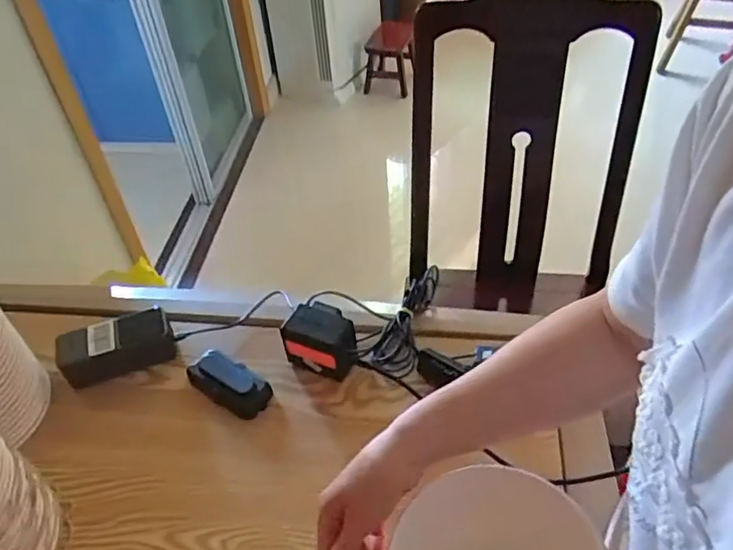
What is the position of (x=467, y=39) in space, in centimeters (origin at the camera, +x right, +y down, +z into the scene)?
(18.1, -42.2, 108.1)

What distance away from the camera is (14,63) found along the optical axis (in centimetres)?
135.8

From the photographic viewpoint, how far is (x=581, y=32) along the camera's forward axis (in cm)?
104.0

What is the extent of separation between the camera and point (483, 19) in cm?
104.5

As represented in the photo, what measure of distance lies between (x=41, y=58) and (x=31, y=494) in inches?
46.79

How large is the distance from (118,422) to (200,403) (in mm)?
94

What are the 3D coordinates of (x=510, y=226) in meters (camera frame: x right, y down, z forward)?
(0.301, -0.102, 1.260)

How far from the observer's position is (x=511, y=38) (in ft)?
3.403

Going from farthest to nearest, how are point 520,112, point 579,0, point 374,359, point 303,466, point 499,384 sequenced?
point 520,112 > point 579,0 > point 374,359 > point 303,466 > point 499,384

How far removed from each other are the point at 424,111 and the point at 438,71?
76mm

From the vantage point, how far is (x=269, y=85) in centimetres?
251.4

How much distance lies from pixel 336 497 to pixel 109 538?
29.2cm

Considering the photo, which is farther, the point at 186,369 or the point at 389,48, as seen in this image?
the point at 389,48

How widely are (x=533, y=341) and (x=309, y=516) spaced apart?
30.3 centimetres

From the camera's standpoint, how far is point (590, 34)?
1044 mm

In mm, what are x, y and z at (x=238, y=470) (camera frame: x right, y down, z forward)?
(-139, 211, 658)

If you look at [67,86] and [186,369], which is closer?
[186,369]

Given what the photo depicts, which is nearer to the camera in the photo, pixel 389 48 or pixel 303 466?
pixel 303 466

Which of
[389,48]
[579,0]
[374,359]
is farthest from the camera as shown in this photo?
[389,48]

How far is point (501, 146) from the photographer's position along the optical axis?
1.167 metres

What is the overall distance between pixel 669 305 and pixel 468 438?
18.7 cm

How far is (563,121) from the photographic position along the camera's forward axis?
3.747ft

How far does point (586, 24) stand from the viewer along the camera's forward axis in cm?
103.3
